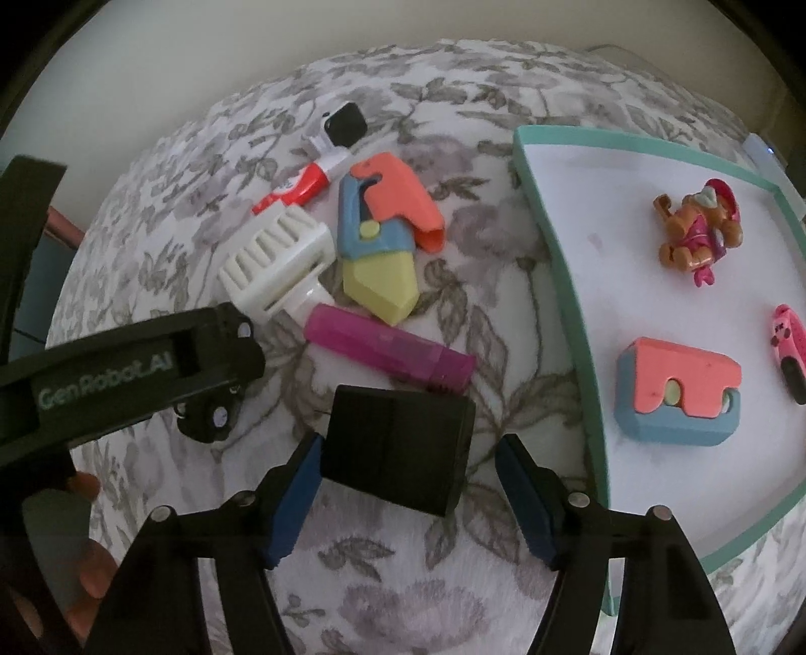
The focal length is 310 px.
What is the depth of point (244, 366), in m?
0.12
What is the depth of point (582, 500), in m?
0.07
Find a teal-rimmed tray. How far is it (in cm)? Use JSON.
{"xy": [569, 282], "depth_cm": 10.3}
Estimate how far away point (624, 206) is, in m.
0.13
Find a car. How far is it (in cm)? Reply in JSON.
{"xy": [207, 421], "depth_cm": 12.2}
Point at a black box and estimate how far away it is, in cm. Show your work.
Pixel: (398, 449)
Endpoints: (385, 500), (410, 390)
Span in the image = sqrt((410 - 385)^2 + (500 - 390)^2) = 113 px
Real span ≈ 3.9 cm
Depth = focal length * real span / span in the image = 310 * 3.9 / 113 = 10.7 cm
